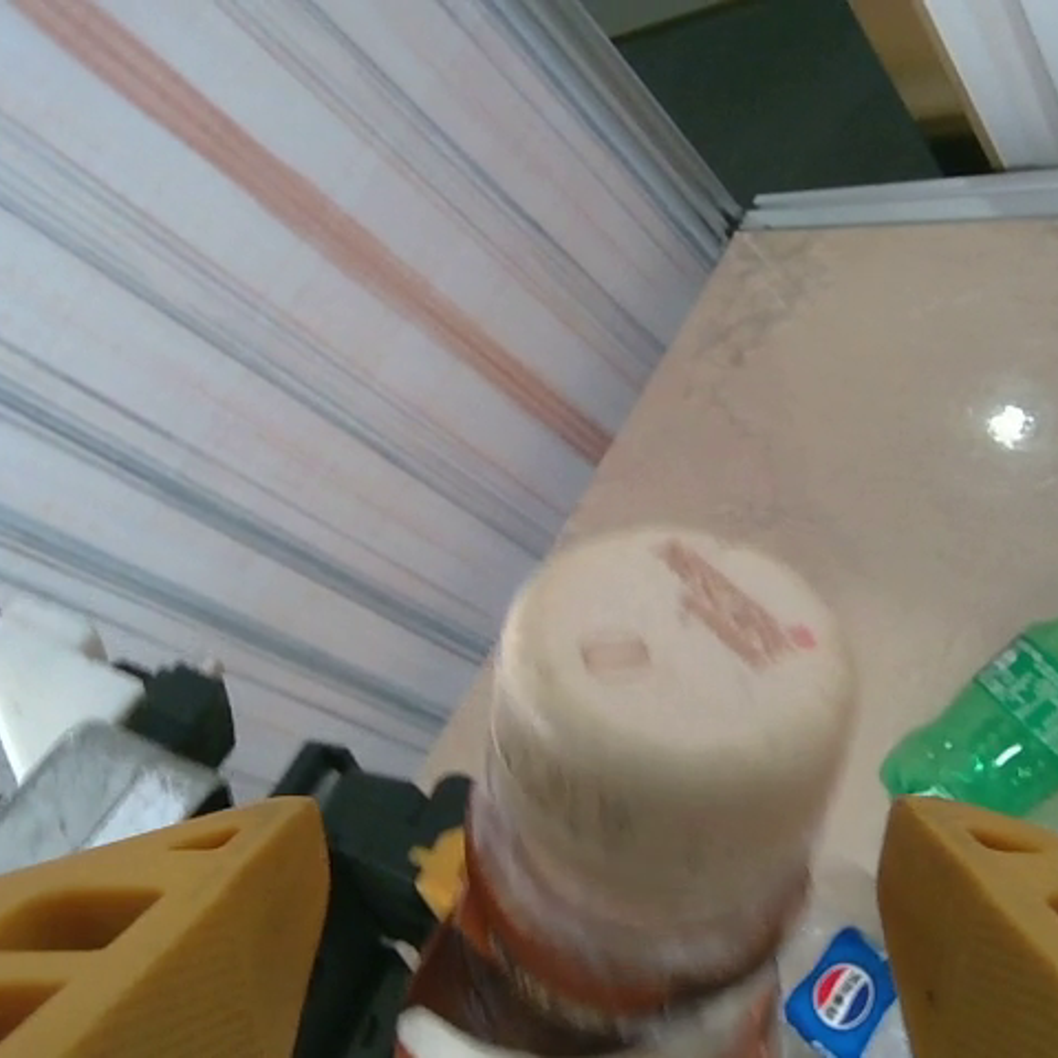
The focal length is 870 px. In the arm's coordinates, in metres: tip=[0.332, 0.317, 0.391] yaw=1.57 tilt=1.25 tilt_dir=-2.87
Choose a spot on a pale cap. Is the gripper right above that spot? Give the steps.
Pale cap: pixel (668, 664)
Going straight down, the gripper lands at: (602, 836)
Gap right in the picture ≈ 0.023 m
Gap up in the picture ≈ 0.004 m
Picture right, in the arm's axes = (cos(yaw), sin(yaw)) = (cos(1.57), sin(1.57)) = (0.001, 1.000)
Picture up, in the arm's axes = (-sin(yaw), cos(yaw)) = (-1.000, 0.001)
Move = gap right × picture right + gap up × picture up = 0.023 × (0.001, 1.000) + 0.004 × (-1.000, 0.001) = (-0.004, 0.023) m
Goal = tip + move = (0.332, 0.317) + (-0.004, 0.023) = (0.328, 0.340) m
Distance to move = √((-0.004)² + 0.023²) = 0.023 m
Lined up (within 0.02 m)? 0.023 ≥ 0.02, so no
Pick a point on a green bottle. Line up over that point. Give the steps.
Green bottle: pixel (1032, 695)
Going straight down, the gripper lands at: (602, 836)
Gap right in the picture ≈ -0.010 m (as if seen from straight overhead; perspective puts the point's pixel right of the landing spot)
Gap up in the picture ≈ 0.149 m
Picture right, in the arm's axes = (cos(yaw), sin(yaw)) = (cos(1.57), sin(1.57)) = (0.001, 1.000)
Picture up, in the arm's axes = (-sin(yaw), cos(yaw)) = (-1.000, 0.001)
Move = gap right × picture right + gap up × picture up = -0.010 × (0.001, 1.000) + 0.149 × (-1.000, 0.001) = (-0.149, -0.010) m
Goal = tip + move = (0.332, 0.317) + (-0.149, -0.010) = (0.183, 0.307) m
Distance to move = √((-0.149)² + (-0.010)²) = 0.149 m
Lined up already (within 0.02 m)? 0.149 ≥ 0.02, so no
